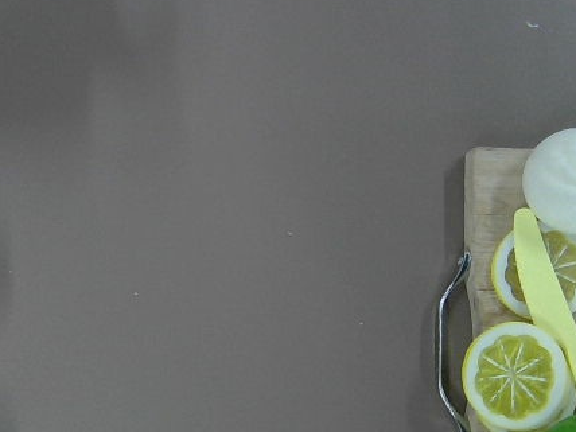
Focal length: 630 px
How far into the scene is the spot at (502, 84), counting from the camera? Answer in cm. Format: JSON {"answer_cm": 40.0}
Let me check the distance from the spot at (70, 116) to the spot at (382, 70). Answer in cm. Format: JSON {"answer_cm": 19.5}
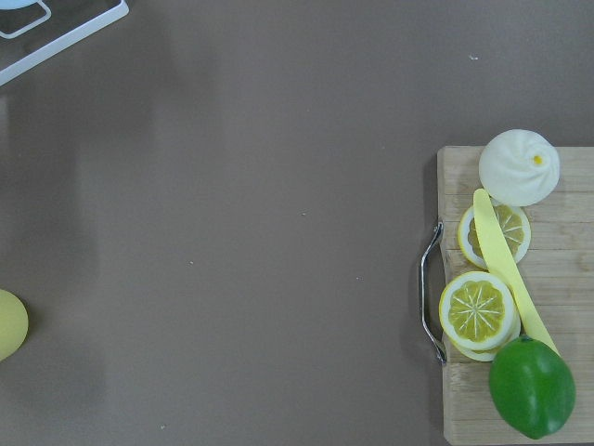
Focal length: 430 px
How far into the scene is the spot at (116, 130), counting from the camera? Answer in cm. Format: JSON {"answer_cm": 36.0}
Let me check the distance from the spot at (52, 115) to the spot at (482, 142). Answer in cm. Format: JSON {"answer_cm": 36.2}
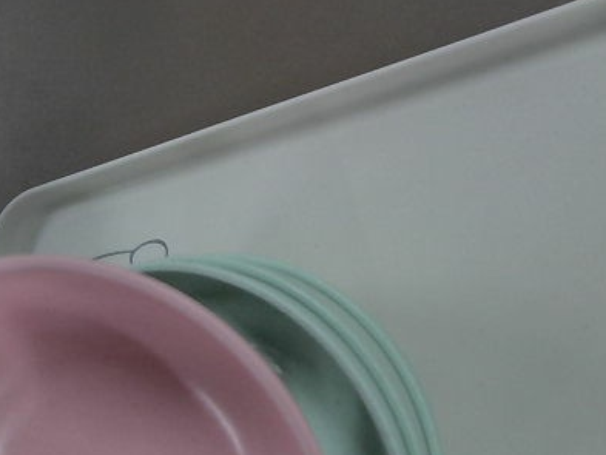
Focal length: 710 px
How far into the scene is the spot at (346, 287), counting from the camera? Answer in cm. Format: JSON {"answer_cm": 27.3}
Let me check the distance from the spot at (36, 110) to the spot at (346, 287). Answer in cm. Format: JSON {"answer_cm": 17.3}
